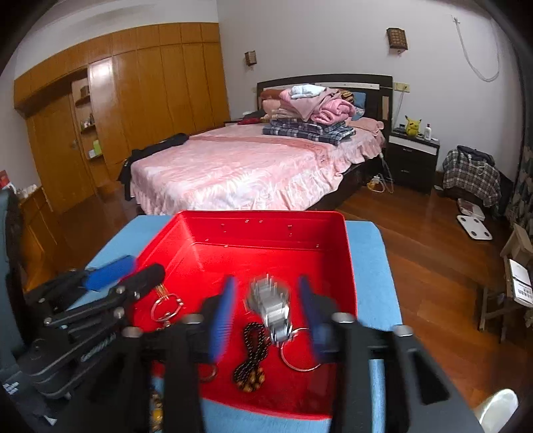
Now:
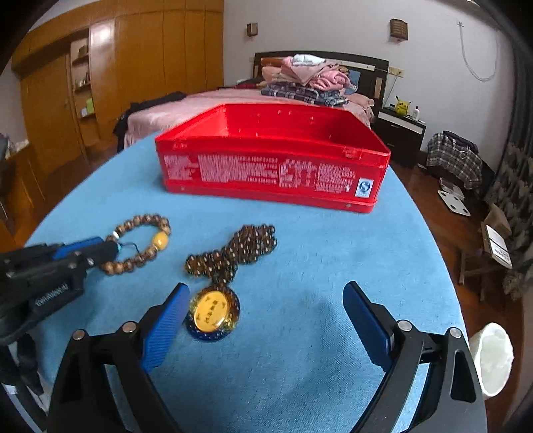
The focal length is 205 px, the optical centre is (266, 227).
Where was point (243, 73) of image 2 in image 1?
[248, 105]
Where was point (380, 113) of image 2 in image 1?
[391, 137]
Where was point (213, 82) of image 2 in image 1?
[219, 116]
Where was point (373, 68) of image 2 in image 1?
[378, 87]
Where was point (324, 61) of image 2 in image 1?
[324, 89]
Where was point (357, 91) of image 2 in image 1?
[364, 114]
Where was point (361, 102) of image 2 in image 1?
[369, 127]
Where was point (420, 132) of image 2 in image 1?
[434, 152]
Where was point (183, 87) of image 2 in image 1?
[190, 122]
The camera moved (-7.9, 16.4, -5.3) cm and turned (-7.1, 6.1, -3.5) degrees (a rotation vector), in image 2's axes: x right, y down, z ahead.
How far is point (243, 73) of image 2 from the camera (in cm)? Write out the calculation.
Same point in image 1: (248, 105)
Lens distortion: too large to triangulate
Depth by eye ≈ 262.1 cm
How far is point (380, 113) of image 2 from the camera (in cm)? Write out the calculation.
Same point in image 1: (391, 137)
Lens distortion: too large to triangulate
Depth by eye ≈ 144.6 cm
